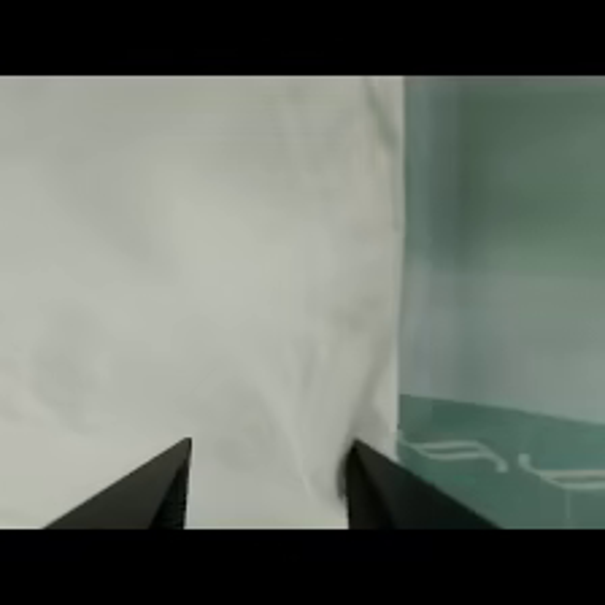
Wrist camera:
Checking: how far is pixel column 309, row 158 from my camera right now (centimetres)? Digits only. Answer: 15.8
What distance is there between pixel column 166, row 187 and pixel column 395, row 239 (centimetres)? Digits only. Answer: 6.9
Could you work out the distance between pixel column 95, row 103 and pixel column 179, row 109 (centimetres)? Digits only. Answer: 2.8
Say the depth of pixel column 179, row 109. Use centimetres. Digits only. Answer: 16.6
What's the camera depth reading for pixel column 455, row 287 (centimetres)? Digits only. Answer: 16.2
